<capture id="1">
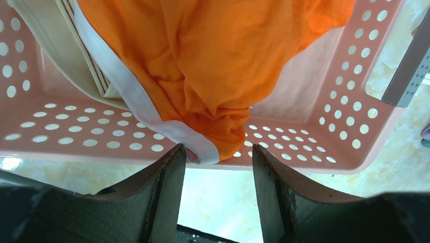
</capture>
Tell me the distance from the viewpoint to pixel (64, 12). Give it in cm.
13.9 cm.
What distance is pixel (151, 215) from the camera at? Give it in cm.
7.3 cm.
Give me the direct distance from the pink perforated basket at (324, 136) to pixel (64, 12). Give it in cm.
23.9 cm.
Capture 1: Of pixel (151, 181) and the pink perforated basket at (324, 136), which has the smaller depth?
Pixel (151, 181).
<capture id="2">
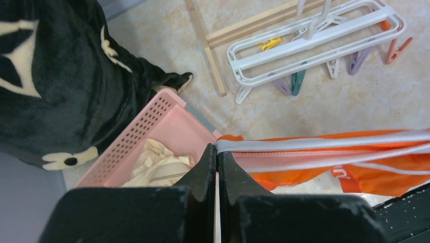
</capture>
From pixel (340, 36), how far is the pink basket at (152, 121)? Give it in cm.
46.0 cm.
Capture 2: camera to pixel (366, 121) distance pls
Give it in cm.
46.0 cm.
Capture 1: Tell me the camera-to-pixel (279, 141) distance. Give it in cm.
20.4 cm.
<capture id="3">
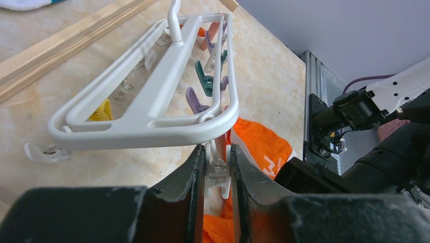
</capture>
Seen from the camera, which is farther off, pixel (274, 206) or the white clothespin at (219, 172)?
The white clothespin at (219, 172).
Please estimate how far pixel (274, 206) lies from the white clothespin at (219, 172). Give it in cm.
10.5 cm.
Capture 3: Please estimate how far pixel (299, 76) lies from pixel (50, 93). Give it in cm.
59.7 cm.
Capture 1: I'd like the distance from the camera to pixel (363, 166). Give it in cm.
18.3 cm.
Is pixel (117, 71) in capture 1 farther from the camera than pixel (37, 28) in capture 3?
No.
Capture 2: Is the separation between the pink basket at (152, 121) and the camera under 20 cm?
No.
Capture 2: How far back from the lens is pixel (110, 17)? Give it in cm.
62.4 cm.
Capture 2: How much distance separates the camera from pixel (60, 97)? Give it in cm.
35.4 cm.
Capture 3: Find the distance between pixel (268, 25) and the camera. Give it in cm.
72.8 cm.
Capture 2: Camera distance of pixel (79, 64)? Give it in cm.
36.2 cm.
